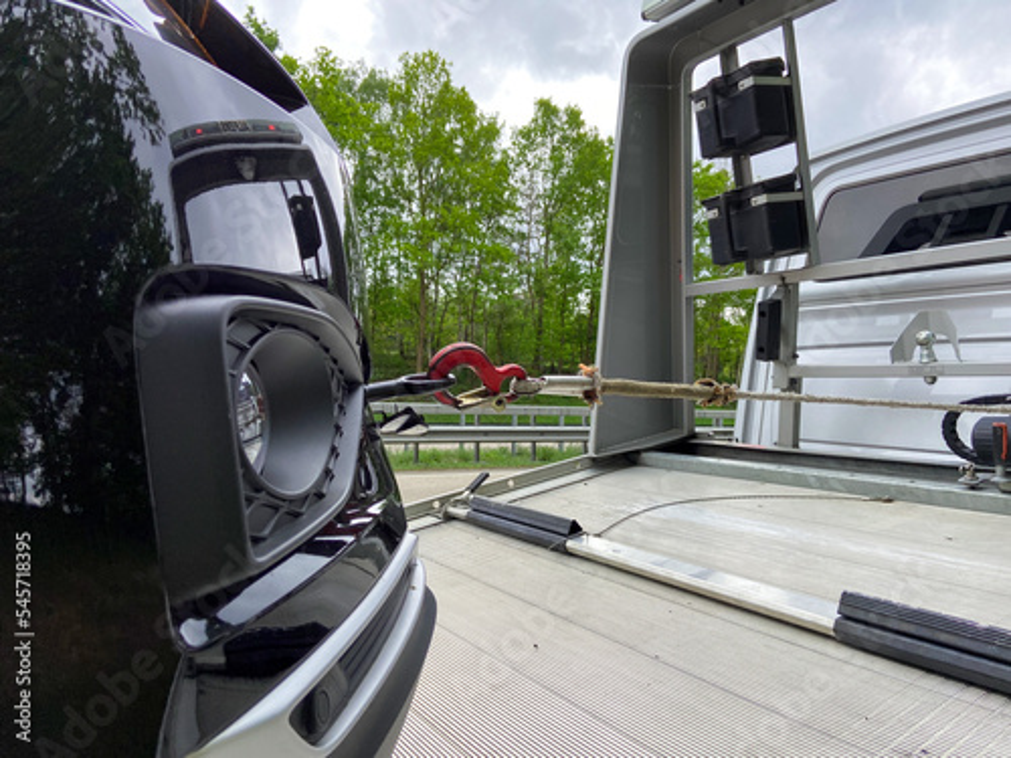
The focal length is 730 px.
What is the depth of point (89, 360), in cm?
118.5
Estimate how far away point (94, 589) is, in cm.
118.0
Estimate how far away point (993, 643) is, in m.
1.691
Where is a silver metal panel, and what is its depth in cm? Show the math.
Position in the image: (712, 583)
Endpoints: (567, 542), (834, 619)
Size in the image = √((834 − 567)² + (619 − 542)²) = 278 px
Real size ≈ 75.0 cm
Depth = focal length × real size / size in the image = 730 × 75.0 / 278 = 196.9 cm
